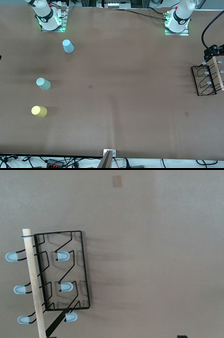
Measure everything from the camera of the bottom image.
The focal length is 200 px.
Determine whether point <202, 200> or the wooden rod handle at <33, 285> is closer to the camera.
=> The wooden rod handle at <33, 285> is the nearer one.
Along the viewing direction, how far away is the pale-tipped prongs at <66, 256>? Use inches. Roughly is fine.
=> I'd say 17 in.
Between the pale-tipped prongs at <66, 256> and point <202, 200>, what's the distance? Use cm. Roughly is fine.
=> Around 38 cm, point to point.
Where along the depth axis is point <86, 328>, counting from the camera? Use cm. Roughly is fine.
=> 61 cm or so.
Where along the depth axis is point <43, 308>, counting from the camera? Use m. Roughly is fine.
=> Estimated at 0.62 m.
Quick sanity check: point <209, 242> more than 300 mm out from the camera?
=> Yes.
